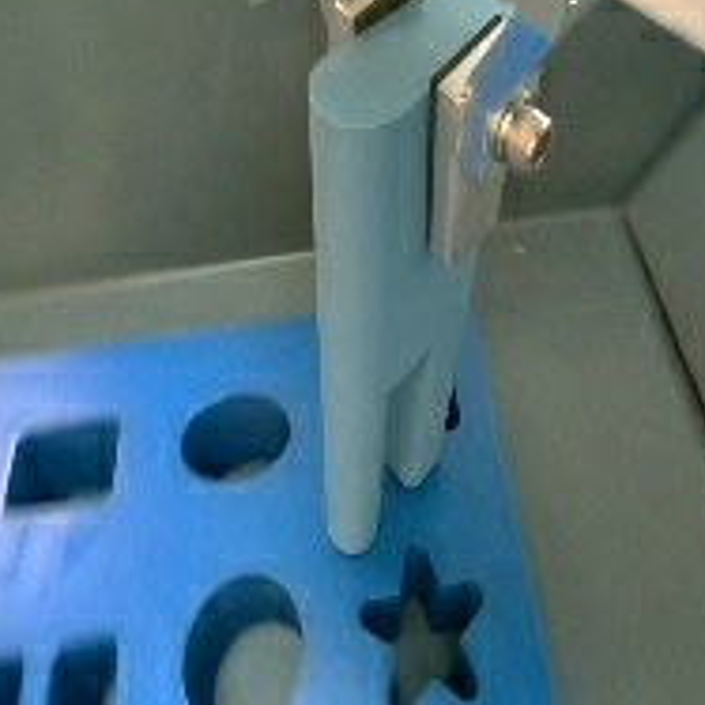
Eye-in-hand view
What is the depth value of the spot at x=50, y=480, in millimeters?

276 millimeters

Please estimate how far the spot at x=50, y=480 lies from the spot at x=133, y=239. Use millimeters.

115 millimeters

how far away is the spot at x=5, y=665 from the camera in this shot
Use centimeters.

22 centimeters

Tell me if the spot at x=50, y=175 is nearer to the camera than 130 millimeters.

No

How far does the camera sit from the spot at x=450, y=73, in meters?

0.12 meters

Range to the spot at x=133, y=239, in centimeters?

34 centimeters

